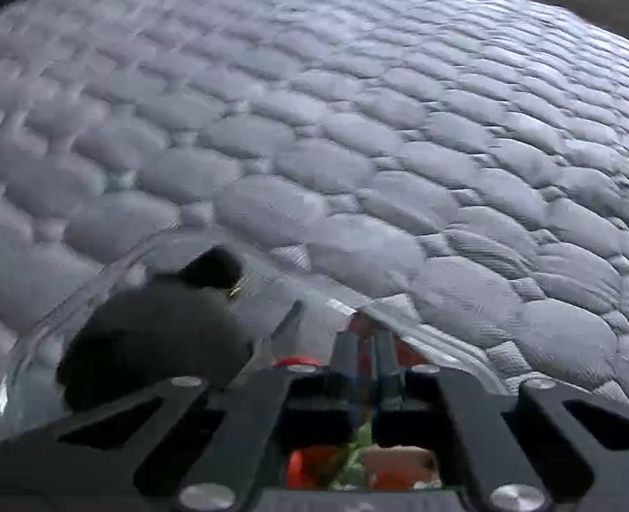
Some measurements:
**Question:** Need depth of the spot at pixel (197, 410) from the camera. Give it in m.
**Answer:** 0.084 m

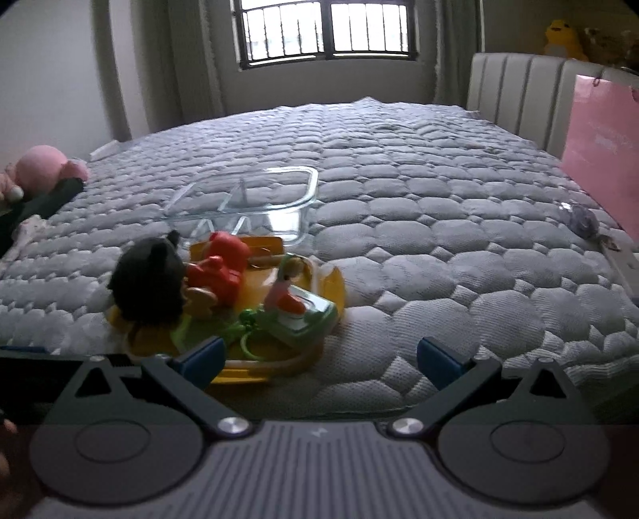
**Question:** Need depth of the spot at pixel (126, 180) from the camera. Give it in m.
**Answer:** 0.665 m

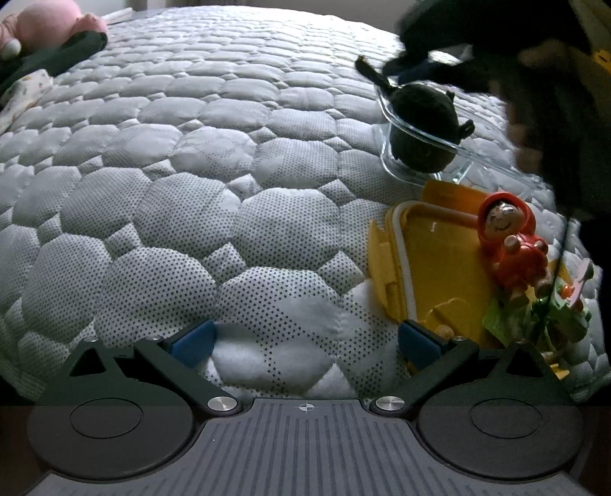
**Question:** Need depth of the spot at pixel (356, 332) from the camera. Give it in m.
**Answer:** 0.147 m

